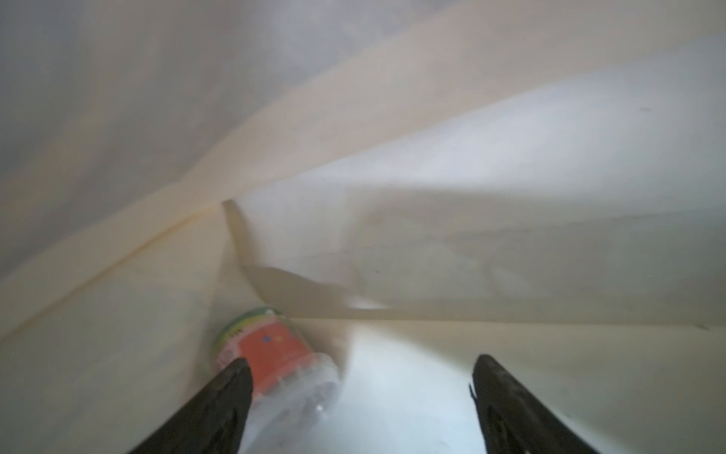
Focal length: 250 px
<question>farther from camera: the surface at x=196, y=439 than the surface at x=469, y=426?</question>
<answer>no</answer>
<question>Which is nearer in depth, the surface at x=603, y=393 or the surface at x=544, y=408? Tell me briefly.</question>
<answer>The surface at x=544, y=408, I think.</answer>
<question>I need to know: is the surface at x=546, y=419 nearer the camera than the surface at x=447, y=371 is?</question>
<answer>yes</answer>
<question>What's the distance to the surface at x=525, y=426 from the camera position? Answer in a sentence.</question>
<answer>I'd say 6.6 centimetres.</answer>
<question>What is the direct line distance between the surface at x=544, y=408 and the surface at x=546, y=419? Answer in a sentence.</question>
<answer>I get 0.5 centimetres.</answer>
